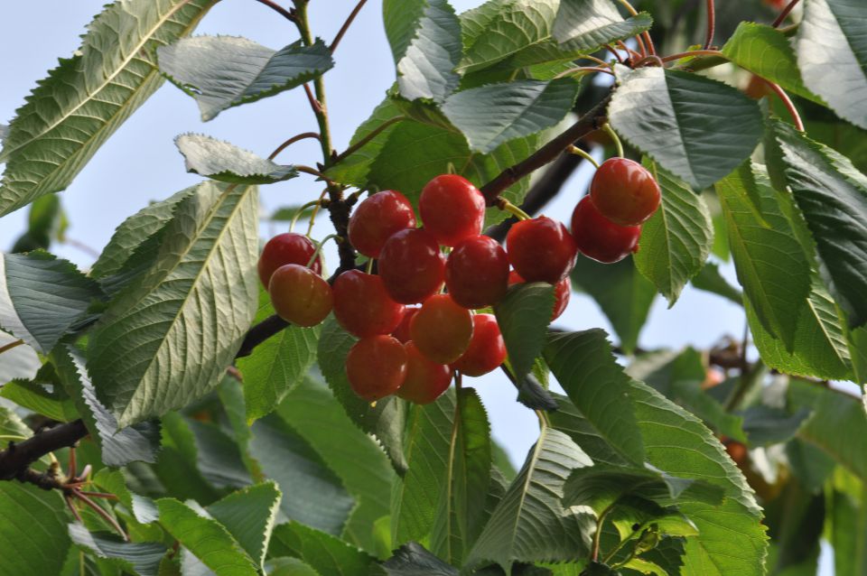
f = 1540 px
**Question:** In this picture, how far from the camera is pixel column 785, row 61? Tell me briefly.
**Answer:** Somewhere near 0.415 meters.

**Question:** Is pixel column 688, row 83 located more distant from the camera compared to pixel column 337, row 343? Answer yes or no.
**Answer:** No.

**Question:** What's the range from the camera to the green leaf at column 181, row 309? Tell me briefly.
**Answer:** 0.464 meters, roughly.

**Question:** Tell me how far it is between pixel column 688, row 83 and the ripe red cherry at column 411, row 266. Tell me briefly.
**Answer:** Close to 0.093 meters.

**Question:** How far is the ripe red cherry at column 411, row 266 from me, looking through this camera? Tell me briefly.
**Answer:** Depth: 0.441 meters.

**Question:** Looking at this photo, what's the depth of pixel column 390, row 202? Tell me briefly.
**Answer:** Roughly 0.454 meters.

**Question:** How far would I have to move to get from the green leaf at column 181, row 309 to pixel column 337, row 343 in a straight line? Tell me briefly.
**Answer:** Approximately 0.059 meters.

